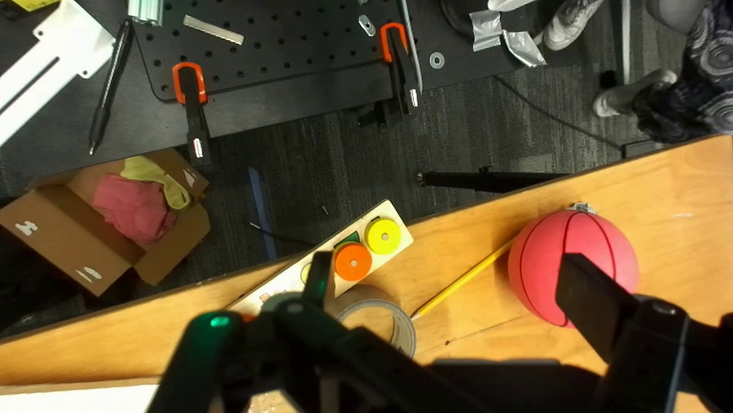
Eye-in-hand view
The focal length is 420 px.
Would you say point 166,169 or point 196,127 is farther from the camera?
point 166,169

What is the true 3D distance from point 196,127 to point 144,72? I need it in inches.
3 inches

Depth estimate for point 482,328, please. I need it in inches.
19 inches

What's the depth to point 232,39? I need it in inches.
17 inches

